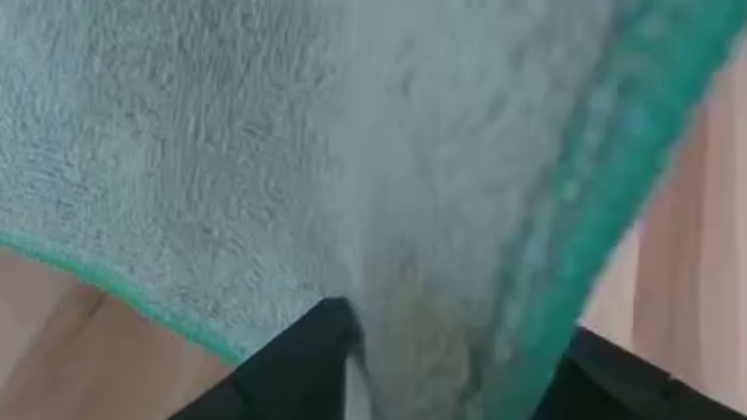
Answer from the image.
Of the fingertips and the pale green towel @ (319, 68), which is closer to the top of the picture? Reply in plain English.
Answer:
The pale green towel @ (319, 68) is nearer the top of the picture than the fingertips.
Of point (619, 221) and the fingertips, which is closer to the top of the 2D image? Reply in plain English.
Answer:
Point (619, 221) is closer to the top edge than the fingertips.
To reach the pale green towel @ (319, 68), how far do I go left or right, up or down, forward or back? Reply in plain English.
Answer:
Approximately 19 millimeters to the left, 40 millimeters up and 16 millimeters forward.
